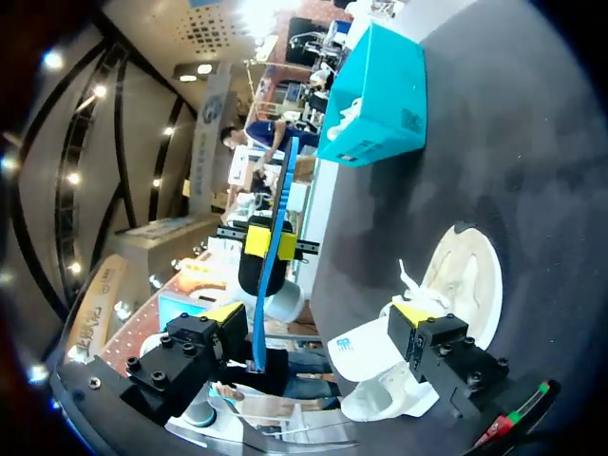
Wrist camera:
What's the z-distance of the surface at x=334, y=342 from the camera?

roughly 18.8 cm

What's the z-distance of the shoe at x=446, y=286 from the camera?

roughly 16.4 cm

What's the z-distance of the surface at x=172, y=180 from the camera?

roughly 555.8 cm

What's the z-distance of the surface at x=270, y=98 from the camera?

roughly 496.2 cm

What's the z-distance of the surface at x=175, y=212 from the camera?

roughly 608.5 cm

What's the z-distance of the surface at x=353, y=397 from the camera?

roughly 20.3 cm

